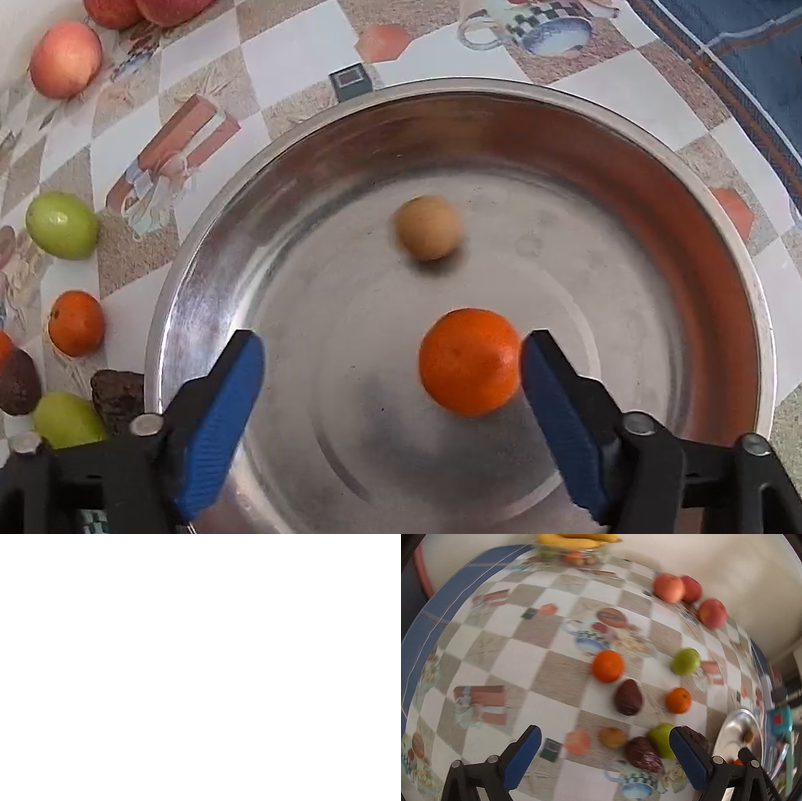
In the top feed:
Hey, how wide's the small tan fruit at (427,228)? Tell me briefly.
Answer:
1.1 in, roughly.
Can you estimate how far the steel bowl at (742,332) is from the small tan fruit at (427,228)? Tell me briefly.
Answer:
roughly 5.0 in
